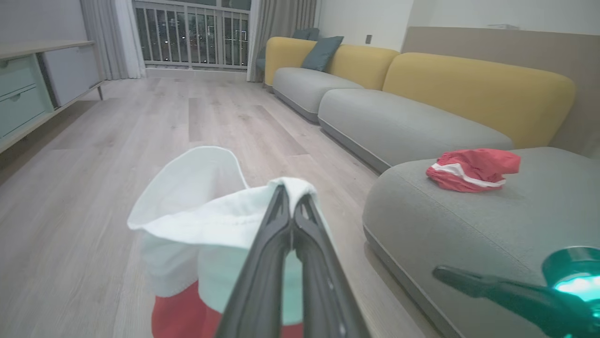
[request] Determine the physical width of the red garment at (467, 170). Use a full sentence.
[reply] Width-wise, the red garment at (467, 170) comes in at 10.6 centimeters.
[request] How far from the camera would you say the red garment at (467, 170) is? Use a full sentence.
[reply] The z-distance from the camera to the red garment at (467, 170) is 57.7 centimeters.
